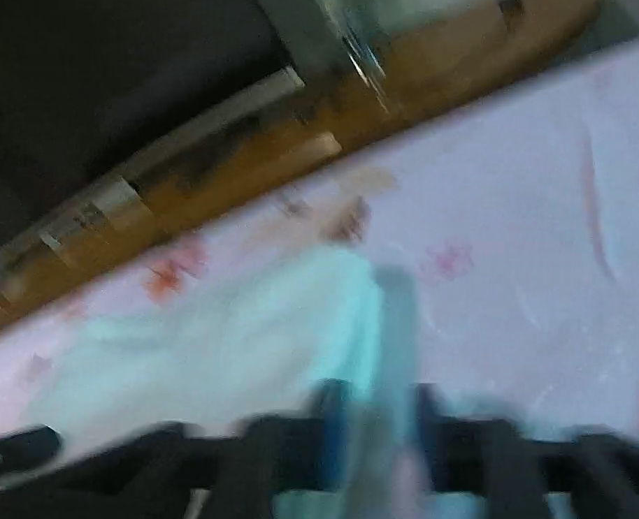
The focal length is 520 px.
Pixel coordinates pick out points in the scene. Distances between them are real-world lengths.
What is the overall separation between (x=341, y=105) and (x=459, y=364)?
623mm

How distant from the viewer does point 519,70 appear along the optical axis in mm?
585

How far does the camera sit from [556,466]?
0.256 feet

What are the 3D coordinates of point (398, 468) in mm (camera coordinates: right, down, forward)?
(24, 67, 157)

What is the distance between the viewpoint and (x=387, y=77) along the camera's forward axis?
75.2 centimetres

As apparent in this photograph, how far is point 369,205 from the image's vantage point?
0.297 metres

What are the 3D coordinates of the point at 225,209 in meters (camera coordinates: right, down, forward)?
(-0.132, -0.070, 0.724)

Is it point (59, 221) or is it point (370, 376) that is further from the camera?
point (59, 221)

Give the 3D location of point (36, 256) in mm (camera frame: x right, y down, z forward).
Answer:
(-675, -13, 1114)

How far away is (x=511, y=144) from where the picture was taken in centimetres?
27.4

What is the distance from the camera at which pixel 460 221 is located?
243 millimetres

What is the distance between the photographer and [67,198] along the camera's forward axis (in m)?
0.967

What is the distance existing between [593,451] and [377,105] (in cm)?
65.0

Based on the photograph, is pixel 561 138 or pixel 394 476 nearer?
pixel 394 476

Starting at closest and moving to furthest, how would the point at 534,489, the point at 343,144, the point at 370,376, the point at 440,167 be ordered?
1. the point at 534,489
2. the point at 370,376
3. the point at 440,167
4. the point at 343,144

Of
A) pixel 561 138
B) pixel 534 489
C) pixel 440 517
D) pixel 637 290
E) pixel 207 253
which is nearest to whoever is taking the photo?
pixel 534 489

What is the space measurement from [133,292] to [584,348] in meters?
0.331

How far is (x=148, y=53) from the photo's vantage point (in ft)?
2.524

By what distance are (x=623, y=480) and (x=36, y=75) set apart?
3.288 ft

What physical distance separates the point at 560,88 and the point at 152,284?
0.317m

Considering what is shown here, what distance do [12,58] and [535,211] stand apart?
94.1 cm

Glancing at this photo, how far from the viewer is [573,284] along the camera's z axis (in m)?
0.176

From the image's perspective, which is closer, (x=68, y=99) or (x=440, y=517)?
(x=440, y=517)
